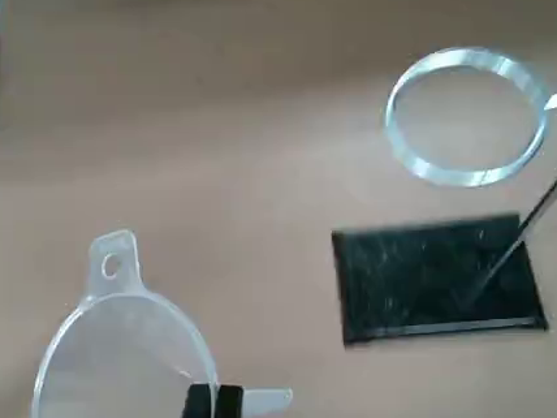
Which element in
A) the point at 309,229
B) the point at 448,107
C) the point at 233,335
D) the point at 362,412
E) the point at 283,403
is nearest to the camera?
the point at 283,403

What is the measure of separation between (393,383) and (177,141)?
1.301 ft

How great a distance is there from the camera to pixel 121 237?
0.657 feet

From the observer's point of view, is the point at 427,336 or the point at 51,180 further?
the point at 51,180

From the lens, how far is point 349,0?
72.7 cm

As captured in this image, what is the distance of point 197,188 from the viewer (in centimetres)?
63.4

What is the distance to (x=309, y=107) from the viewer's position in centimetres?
66.4

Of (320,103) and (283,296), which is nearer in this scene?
(283,296)

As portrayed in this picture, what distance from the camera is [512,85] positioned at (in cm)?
64.4

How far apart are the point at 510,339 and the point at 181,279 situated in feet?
1.19

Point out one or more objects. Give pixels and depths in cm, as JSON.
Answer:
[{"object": "short stem", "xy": [268, 401], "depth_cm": 27.6}]

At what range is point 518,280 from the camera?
54.0 cm

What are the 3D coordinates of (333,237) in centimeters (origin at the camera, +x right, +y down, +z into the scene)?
(6.3, 3.4, 58.7)

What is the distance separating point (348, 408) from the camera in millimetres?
512

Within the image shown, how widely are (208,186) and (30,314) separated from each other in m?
0.27

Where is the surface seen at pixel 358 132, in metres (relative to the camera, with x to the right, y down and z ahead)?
(0.098, -0.094, 0.641)

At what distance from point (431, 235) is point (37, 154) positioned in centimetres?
52.4

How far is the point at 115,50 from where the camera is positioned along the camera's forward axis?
0.74 m
